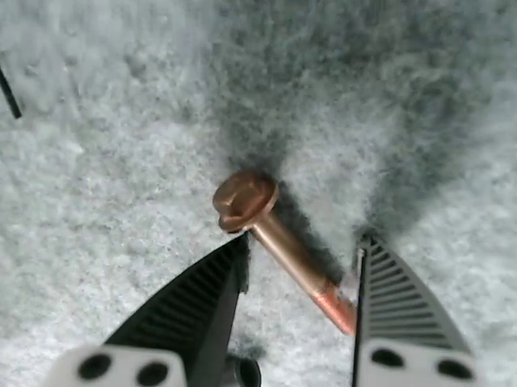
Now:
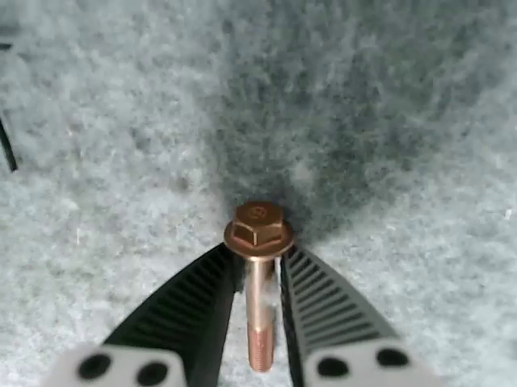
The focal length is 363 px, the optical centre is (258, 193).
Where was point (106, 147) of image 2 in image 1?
[102, 81]
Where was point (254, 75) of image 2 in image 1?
out of view
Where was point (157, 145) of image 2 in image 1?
[154, 71]
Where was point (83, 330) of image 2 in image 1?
[108, 288]
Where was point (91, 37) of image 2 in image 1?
out of view
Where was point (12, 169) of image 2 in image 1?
[16, 117]
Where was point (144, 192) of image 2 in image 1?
[147, 128]
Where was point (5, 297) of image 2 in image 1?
[30, 258]
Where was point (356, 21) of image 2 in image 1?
out of view
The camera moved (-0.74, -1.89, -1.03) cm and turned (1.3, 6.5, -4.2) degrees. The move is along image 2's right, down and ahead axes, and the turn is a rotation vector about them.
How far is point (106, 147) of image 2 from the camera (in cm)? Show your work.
Match in image 1: (102, 81)
Lens distortion: small
Without the rotation = (102, 81) rotated by (-1.3, -6.5, 4.2) degrees = (61, 71)
Parallax in y = 71 - 147 = -76 px
Pixels from centre = 71 - 193 = -122 px
Depth = (focal length * move down - pixels from centre * move ahead) / parallax = (363 * (-1.89) - (-122) * (-1.03)) / (-76) = (-686.07 - 125.66) / (-76) = -811.73 / (-76) = 10.7 cm
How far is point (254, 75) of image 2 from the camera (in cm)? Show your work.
Match in image 1: out of view, so can't triangulate
Estimated depth ≈ 9.4 cm
